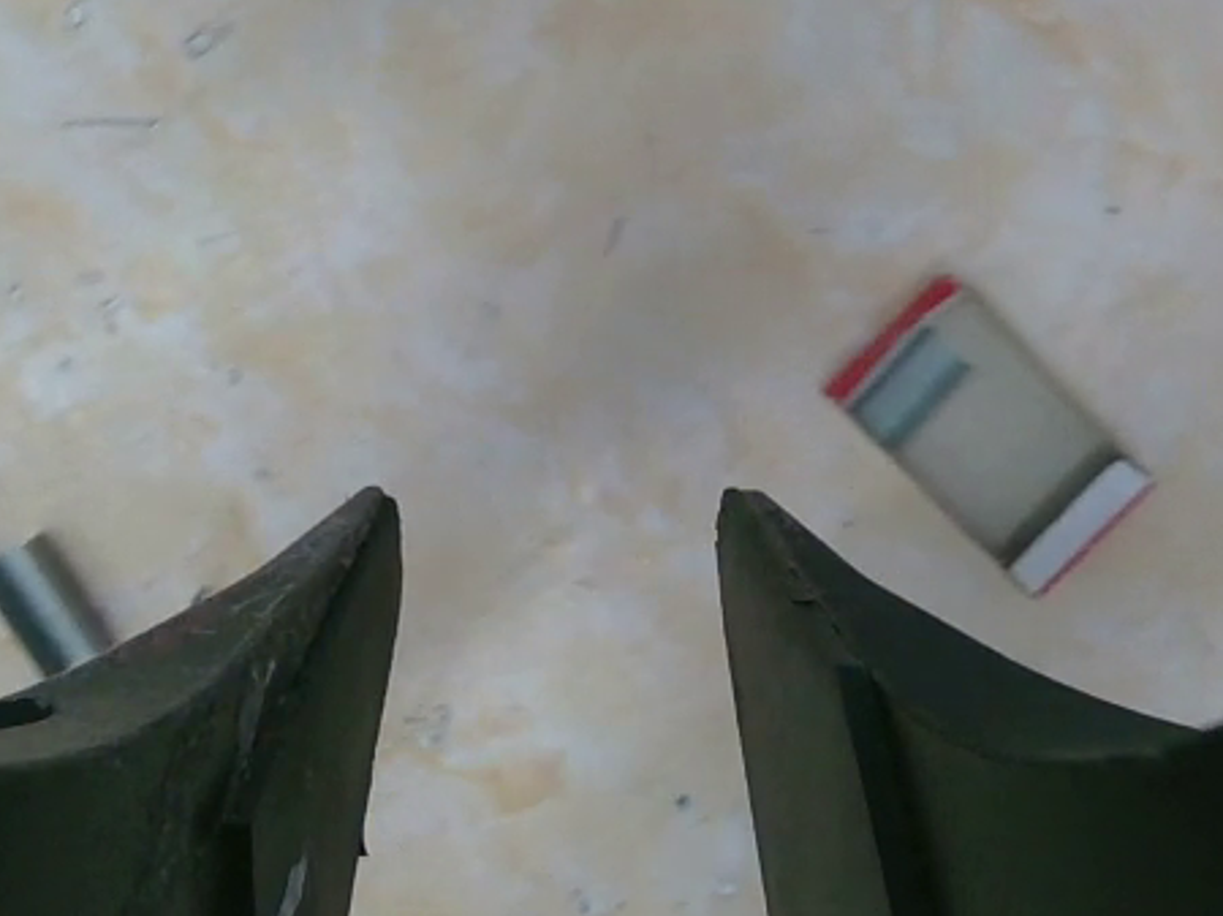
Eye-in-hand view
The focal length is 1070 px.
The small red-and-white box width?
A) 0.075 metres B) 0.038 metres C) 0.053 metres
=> B
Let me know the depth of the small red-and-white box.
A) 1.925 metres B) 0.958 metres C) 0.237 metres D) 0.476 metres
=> C
